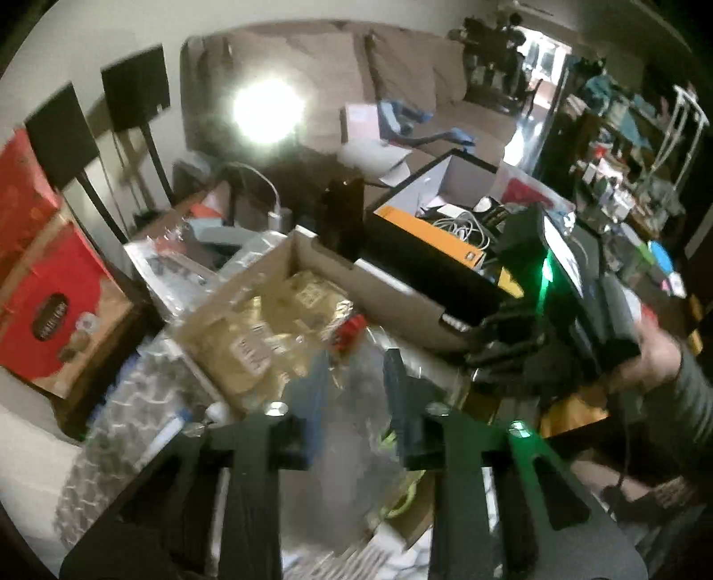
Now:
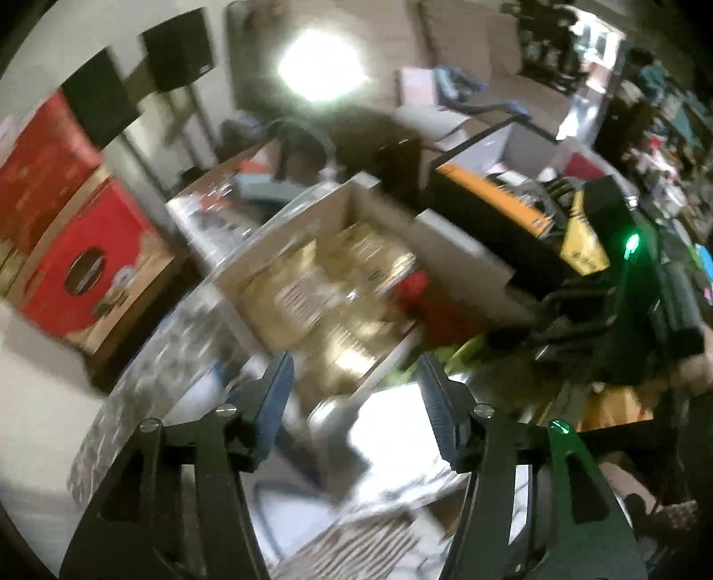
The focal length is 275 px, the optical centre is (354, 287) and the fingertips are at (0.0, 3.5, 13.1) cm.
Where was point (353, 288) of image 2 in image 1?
[299, 334]
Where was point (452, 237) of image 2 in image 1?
[387, 279]
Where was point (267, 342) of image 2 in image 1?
[224, 389]
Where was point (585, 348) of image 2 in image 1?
[515, 367]
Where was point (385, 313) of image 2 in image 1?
[331, 355]
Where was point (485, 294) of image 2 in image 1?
[421, 328]
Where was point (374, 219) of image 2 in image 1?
[316, 267]
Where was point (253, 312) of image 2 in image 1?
[211, 360]
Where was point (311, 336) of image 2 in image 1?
[264, 380]
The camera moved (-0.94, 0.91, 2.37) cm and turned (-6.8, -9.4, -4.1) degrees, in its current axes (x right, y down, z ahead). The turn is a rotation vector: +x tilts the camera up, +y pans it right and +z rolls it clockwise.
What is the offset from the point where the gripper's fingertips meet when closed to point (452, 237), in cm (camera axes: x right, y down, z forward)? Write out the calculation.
In image 1: (387, 279)
Lens distortion: too large to triangulate
Depth by eye ≈ 21.1 cm
Right of the camera ≈ 7.9 cm
Down from the camera ≈ -4.1 cm
From the fingertips = (right, down, depth) - fingertips = (7.9, -4.1, 21.1) - (0.0, 3.5, 13.1) = (7.9, -7.6, 8.0) cm
Would closing now pinch that exact spot? no
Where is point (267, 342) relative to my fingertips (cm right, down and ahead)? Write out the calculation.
In image 1: (224, 389)
Lens distortion: too large to triangulate
Depth by eye ≈ 17.9 cm
Right of the camera ≈ -5.9 cm
Down from the camera ≈ 3.8 cm
From the fingertips = (right, down, depth) - fingertips = (-5.9, 3.8, 17.9) - (0.0, 3.5, 13.1) = (-5.9, 0.3, 4.8) cm
Would closing now pinch that exact spot? no
